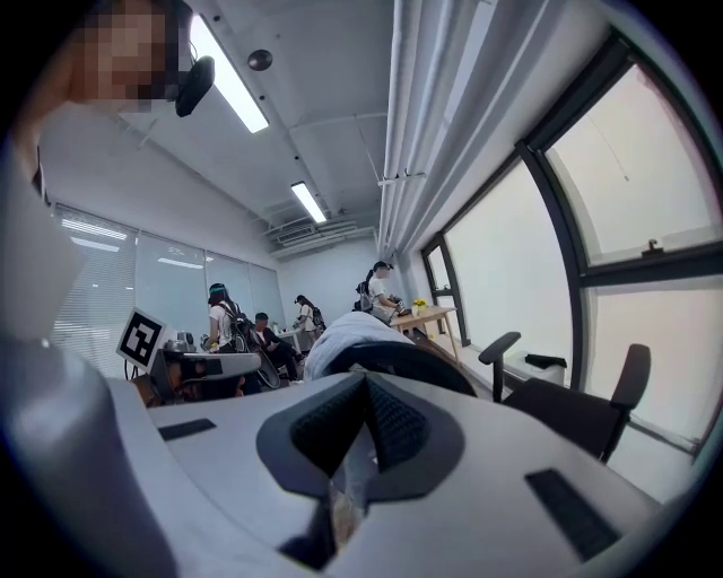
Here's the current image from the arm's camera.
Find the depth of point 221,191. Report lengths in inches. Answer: I'd say 89.8 inches.
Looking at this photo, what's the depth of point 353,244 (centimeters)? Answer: It's 432.5 centimeters away.
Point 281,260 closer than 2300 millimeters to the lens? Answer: No.
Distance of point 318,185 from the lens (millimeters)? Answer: About 2732 millimeters.
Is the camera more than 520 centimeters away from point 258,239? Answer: No.
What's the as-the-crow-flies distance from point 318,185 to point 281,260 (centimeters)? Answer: Straight line: 241.5 centimeters.
